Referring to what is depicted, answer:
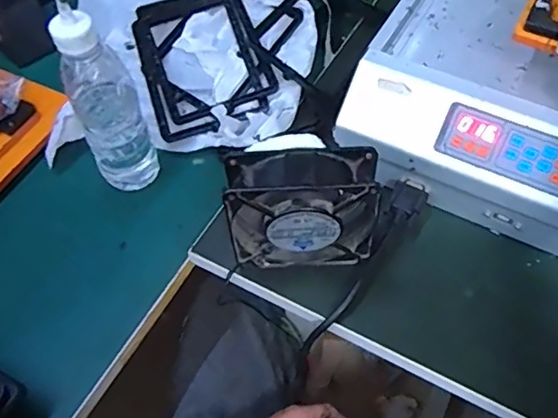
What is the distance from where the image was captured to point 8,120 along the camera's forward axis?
22.70 inches

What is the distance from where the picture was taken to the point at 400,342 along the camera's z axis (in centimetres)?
46.0

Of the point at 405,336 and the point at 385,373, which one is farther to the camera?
the point at 385,373

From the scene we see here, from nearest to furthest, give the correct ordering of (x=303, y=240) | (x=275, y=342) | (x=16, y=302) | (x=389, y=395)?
(x=303, y=240) < (x=16, y=302) < (x=275, y=342) < (x=389, y=395)

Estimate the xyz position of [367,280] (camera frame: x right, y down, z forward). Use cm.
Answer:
(8.0, 6.4, 48.3)

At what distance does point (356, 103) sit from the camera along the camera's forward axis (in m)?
0.470

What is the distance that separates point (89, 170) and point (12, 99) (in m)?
0.111

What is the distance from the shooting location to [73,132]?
57.5 centimetres

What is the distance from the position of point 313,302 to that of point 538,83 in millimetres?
271

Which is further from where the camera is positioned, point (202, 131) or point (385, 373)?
point (385, 373)

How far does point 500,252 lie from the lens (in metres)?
0.491

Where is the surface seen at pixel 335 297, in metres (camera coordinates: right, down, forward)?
(0.051, 0.079, 0.483)

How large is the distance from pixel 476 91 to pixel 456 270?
0.162 metres

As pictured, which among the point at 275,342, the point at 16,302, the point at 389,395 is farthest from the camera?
the point at 389,395

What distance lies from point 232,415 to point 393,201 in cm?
27.8

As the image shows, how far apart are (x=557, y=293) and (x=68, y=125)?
1.652 feet

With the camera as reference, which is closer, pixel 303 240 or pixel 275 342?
pixel 303 240

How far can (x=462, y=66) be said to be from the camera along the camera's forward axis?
45.9 cm

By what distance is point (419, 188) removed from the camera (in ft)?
1.659

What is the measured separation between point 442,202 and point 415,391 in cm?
78.7

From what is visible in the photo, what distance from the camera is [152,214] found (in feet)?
1.798

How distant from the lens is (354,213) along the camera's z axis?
490mm

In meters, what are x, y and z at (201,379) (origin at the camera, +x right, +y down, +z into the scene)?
(-0.082, 0.183, 0.584)
